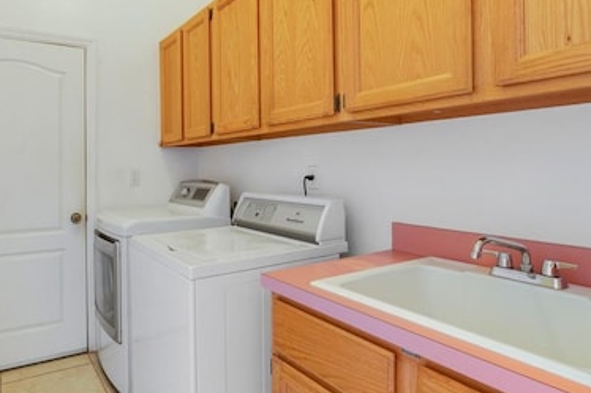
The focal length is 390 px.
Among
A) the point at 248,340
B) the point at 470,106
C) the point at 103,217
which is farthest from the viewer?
the point at 103,217

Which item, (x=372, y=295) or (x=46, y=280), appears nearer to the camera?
(x=372, y=295)

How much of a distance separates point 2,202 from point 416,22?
246 cm

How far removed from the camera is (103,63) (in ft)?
8.25

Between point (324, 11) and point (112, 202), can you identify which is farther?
point (112, 202)

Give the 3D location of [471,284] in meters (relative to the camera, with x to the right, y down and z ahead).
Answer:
(0.50, 0.26, 1.31)

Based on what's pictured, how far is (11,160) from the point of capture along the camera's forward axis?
2.21 m

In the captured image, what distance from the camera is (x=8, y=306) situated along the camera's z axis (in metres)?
2.24

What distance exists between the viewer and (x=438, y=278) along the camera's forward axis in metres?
1.38

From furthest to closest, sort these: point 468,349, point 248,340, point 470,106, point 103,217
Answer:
point 103,217
point 248,340
point 470,106
point 468,349

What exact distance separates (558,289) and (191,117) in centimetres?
188

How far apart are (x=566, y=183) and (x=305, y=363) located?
2.93ft

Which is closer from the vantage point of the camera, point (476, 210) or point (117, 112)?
point (476, 210)

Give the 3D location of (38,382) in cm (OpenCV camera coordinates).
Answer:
(-154, 110, 217)

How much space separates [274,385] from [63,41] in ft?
7.96

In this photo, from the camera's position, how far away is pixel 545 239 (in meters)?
1.31

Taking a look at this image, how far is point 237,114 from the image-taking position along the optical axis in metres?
1.90

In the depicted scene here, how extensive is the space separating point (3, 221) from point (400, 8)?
97.0 inches

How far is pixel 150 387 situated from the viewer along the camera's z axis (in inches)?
64.0

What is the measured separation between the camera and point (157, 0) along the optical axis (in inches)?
108

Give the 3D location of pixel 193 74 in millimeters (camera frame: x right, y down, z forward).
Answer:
(-631, -736, 2253)

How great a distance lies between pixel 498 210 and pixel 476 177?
127 millimetres

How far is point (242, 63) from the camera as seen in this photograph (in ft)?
6.04
